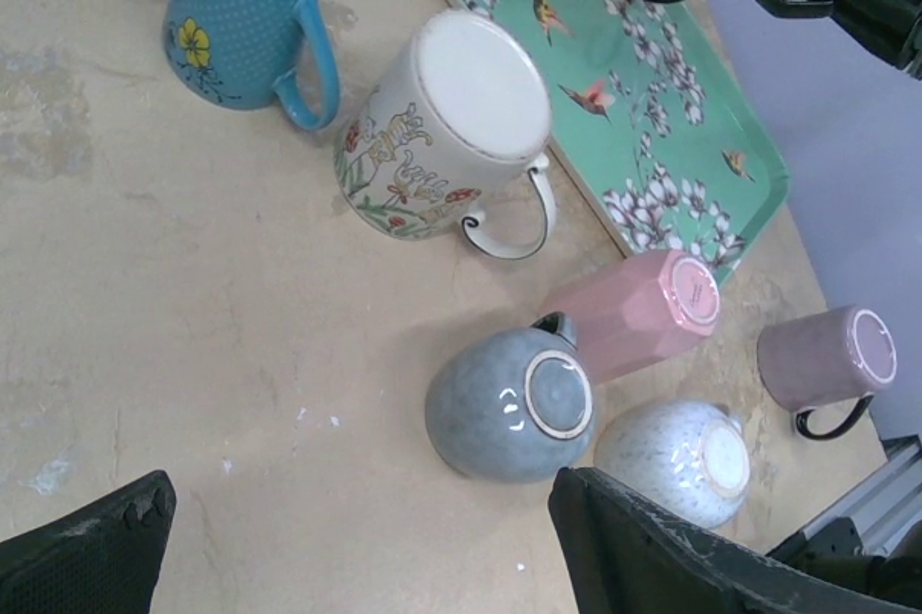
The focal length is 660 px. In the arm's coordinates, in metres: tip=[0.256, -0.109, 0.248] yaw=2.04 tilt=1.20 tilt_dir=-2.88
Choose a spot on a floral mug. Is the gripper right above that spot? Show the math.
Floral mug: pixel (450, 130)
Where the gripper would land: (182, 543)
Error right in the picture ~ 0.099 m
Error up in the picture ~ 0.217 m
Picture right, in the arm's axes = (cos(yaw), sin(yaw)) = (cos(2.04), sin(2.04)) = (-0.452, 0.892)
Picture up, in the arm's axes = (-sin(yaw), cos(yaw)) = (-0.892, -0.452)
Move = error right * picture right + error up * picture up = 0.099 * (-0.452, 0.892) + 0.217 * (-0.892, -0.452) = (-0.238, -0.010) m
Goal = tip + move = (0.256, -0.109) + (-0.238, -0.010) = (0.018, -0.119) m
Length of the move = sqrt((-0.238)**2 + (-0.010)**2) = 0.238 m
Lined up (within 0.02 m)? 0.238 >= 0.02, so no
